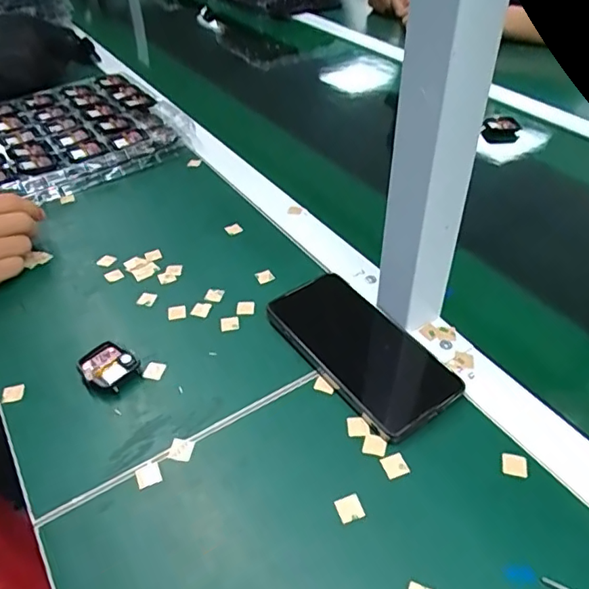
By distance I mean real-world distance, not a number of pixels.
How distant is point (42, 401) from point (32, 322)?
9.4 cm

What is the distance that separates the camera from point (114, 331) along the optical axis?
1.556ft

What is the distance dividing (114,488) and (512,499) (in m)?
0.262

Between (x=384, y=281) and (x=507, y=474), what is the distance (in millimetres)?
171

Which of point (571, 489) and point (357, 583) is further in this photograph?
point (571, 489)

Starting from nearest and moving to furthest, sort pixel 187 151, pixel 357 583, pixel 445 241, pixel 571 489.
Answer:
pixel 357 583 → pixel 571 489 → pixel 445 241 → pixel 187 151

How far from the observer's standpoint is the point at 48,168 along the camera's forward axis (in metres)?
0.628

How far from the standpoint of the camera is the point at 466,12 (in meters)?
0.289

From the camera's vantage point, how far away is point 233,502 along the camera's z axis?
13.74 inches

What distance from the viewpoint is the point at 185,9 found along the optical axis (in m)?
1.741

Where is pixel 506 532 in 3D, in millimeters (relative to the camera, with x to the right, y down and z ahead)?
(131, 147, 332)

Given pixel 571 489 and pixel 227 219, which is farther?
pixel 227 219

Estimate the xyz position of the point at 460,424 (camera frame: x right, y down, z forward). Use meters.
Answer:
(0.119, 0.093, 0.386)

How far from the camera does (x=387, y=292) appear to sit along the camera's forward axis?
447 mm

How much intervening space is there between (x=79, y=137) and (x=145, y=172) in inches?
4.03

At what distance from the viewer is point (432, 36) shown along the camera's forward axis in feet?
1.001

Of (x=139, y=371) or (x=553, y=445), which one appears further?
(x=139, y=371)

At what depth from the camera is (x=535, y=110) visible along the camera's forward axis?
0.731 metres

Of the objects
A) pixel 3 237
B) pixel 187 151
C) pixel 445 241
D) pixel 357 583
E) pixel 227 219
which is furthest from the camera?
pixel 187 151

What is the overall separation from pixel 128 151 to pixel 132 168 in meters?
0.021

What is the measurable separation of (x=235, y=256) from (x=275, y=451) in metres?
0.231

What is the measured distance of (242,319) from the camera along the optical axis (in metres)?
0.478

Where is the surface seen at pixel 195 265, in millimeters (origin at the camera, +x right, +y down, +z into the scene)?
(-99, -29, 536)
